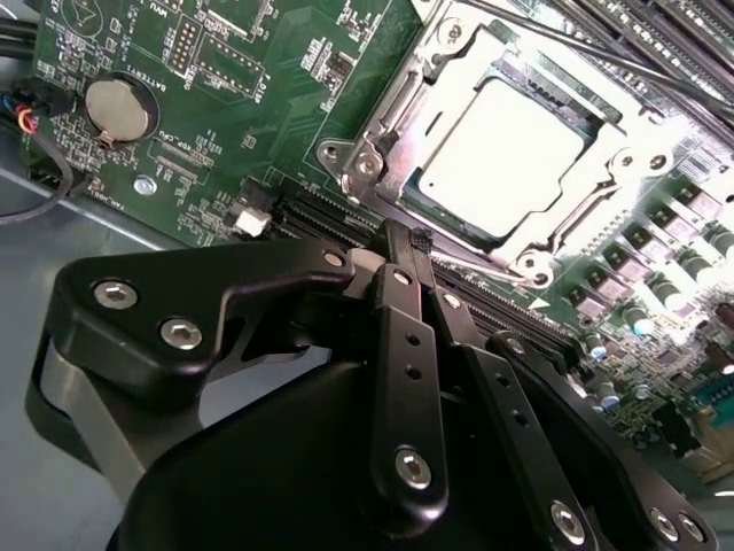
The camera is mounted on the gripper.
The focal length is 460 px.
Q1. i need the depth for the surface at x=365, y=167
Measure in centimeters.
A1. Approximately 15.2 centimeters.

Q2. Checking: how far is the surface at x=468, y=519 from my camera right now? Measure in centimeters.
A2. Approximately 6.8 centimeters.

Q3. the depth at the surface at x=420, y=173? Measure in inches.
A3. Approximately 5.9 inches.

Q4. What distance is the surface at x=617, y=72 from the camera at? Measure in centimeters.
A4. Approximately 13.6 centimeters.

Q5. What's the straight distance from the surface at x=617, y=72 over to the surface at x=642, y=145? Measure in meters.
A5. Approximately 0.025 meters.

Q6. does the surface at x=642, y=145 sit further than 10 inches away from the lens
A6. No.

